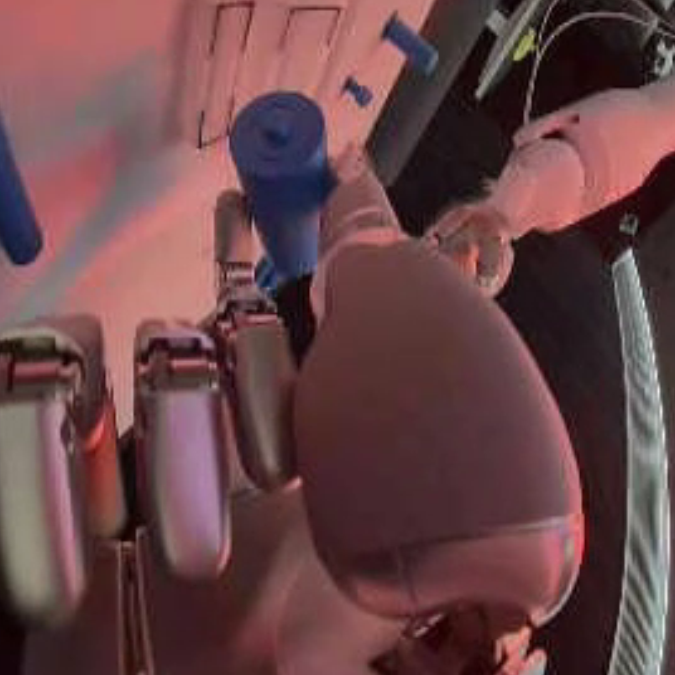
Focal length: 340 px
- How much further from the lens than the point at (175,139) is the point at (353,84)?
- 8.6 centimeters.
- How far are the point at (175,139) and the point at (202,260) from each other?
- 10.5 centimeters.
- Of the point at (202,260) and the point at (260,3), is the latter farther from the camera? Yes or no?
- No.
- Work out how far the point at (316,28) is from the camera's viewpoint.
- 13.2 centimeters.
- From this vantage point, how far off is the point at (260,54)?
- 12.0 centimeters.
